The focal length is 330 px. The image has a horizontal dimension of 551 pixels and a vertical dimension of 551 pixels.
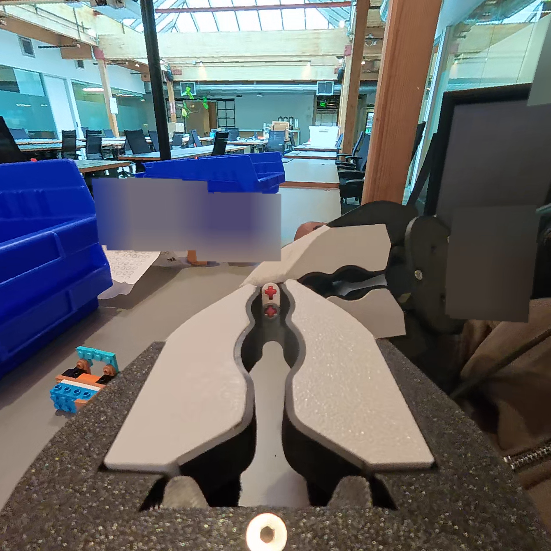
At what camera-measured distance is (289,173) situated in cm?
215.0

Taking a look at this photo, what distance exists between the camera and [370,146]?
1.670m

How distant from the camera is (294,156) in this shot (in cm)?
514.9

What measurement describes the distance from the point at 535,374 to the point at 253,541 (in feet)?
0.743

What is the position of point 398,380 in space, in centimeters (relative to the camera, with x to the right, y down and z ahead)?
(3.0, 2.6, 7.9)

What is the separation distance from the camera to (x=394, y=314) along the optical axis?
17.9 centimetres

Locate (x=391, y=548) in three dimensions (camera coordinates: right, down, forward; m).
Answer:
(0.017, 0.040, 0.044)

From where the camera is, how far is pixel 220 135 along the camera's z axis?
4366mm

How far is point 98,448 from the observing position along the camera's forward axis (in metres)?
0.062

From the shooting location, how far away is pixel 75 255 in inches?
12.19

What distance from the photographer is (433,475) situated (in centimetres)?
5.8

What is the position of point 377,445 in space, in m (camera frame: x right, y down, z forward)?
(0.020, 0.035, 0.064)

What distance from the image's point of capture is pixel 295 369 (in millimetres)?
83

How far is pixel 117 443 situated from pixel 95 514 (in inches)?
0.54
